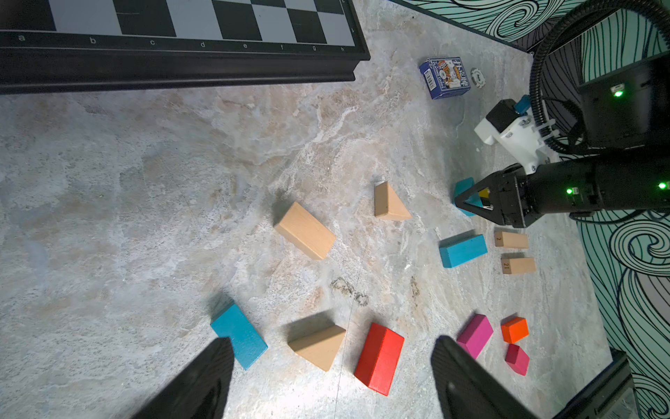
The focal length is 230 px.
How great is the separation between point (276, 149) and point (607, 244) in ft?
2.51

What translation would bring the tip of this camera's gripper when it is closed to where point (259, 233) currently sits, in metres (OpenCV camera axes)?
(-0.076, -0.030, 0.154)

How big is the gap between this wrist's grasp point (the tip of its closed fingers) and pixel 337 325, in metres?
0.19

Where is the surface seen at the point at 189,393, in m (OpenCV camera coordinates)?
(-0.040, 0.048, 0.067)

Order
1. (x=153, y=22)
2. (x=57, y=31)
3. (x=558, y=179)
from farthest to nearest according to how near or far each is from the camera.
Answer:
(x=558, y=179), (x=153, y=22), (x=57, y=31)

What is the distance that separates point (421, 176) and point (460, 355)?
314 mm

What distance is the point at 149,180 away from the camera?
0.22 metres

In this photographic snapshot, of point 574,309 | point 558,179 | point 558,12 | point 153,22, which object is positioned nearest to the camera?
point 153,22

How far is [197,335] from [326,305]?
128 mm

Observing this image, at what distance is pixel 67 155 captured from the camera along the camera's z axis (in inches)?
7.71

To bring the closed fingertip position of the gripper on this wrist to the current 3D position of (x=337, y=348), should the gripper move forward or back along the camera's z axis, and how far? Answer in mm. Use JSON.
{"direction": "forward", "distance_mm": 141}

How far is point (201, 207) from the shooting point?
0.757 ft

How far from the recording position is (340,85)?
0.33 meters

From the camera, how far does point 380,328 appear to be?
27.1cm

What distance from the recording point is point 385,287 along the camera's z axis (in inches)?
11.93

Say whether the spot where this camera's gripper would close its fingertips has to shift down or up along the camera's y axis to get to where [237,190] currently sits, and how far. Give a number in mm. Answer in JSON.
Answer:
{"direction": "up", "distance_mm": 73}

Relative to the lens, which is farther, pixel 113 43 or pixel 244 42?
pixel 244 42

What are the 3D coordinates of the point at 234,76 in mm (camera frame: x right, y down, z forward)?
(-105, -141, 256)

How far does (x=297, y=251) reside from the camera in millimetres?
263

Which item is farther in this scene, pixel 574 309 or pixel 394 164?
pixel 574 309

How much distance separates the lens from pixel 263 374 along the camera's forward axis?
0.754ft

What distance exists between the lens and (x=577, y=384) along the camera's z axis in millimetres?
444

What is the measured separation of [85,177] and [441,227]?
0.41 meters

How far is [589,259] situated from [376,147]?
0.65m

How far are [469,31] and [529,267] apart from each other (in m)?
0.45

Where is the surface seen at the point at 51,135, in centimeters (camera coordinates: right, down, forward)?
(-23.1, -6.1, 19.4)

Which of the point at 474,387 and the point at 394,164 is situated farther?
the point at 394,164
